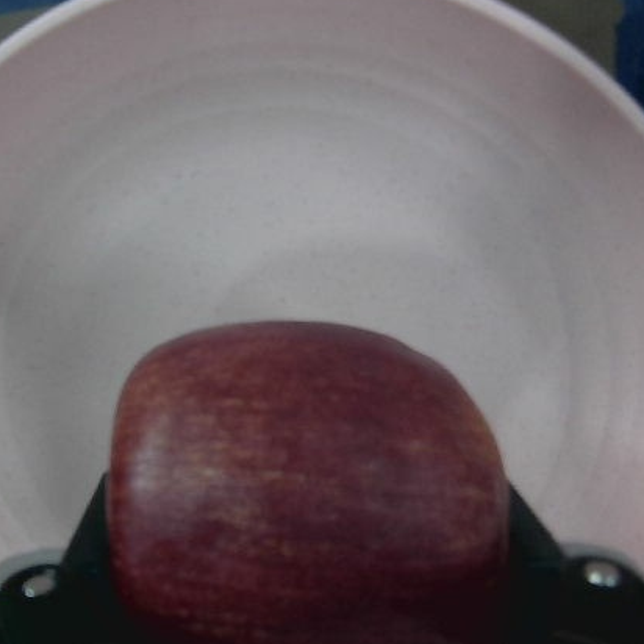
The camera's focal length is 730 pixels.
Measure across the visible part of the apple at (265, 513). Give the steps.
True span ≈ 6.2 cm
Opposite edges: (108, 513), (507, 513)
Span in pixels = 507 - 108 = 399 px
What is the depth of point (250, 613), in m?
0.101
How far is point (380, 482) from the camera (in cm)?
10.4
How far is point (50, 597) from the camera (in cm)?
10.3
